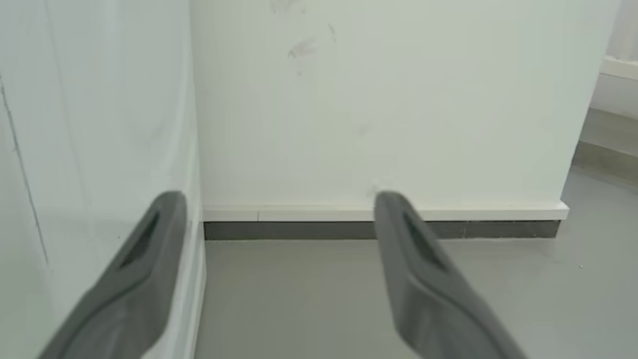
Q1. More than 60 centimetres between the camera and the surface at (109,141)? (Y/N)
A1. N

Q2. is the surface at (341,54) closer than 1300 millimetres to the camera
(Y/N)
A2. Y

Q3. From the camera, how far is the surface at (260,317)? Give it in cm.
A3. Approximately 77.5 centimetres

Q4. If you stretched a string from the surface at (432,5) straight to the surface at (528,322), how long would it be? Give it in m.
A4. Approximately 0.532 metres

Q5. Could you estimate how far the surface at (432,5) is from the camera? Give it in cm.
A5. Approximately 77.9 centimetres

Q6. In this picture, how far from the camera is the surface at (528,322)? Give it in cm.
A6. Approximately 80.4 centimetres

